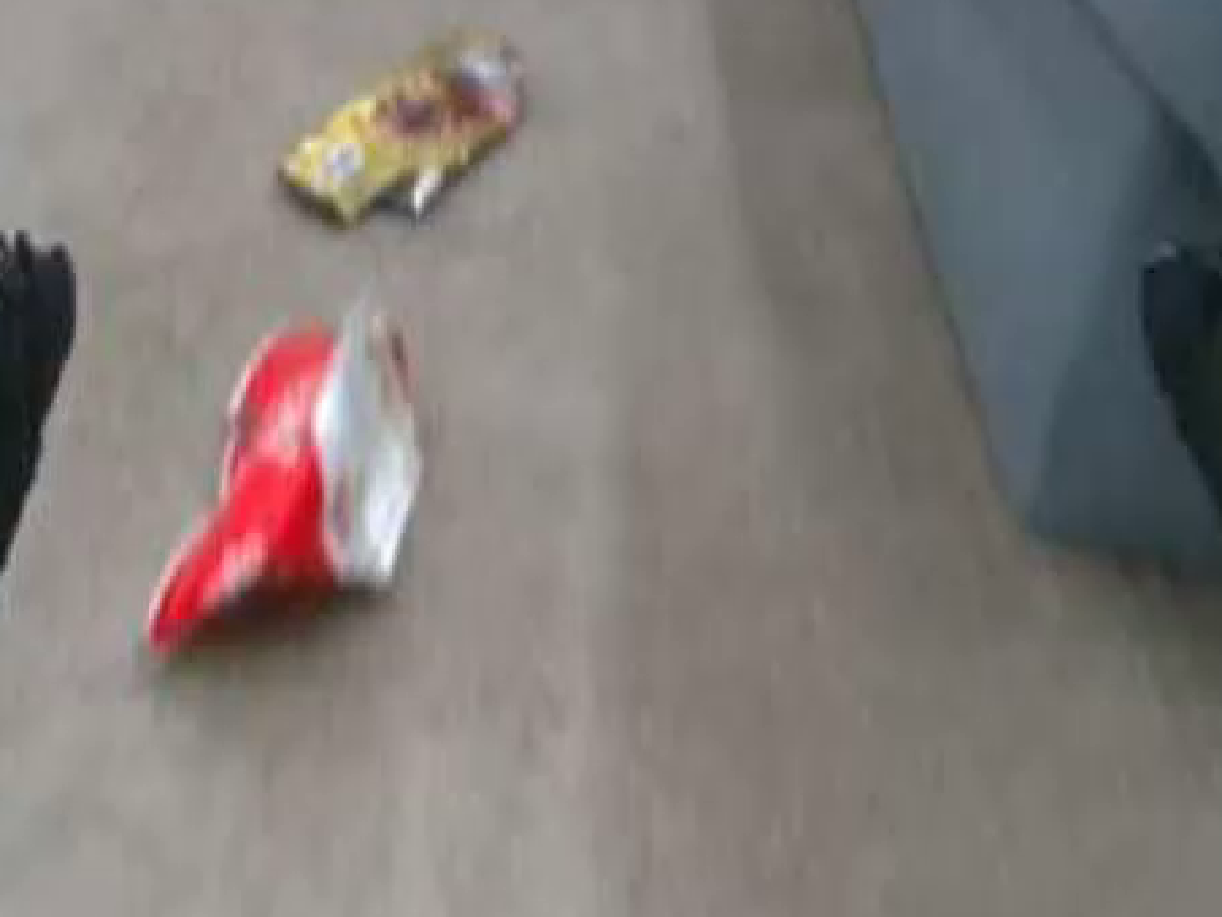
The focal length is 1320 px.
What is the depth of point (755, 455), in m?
0.641
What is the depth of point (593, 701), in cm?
53.1
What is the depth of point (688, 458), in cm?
63.6
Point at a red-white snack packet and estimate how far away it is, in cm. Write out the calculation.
Pixel: (320, 474)
Endpoints: (221, 461), (403, 532)
Apparent size = √((403 − 221)² + (532 − 461)²) = 195 px
Actual size ≈ 7.9 cm
Distance from the camera = focal length × actual size / apparent size = 1320 × 7.9 / 195 = 53.5 cm
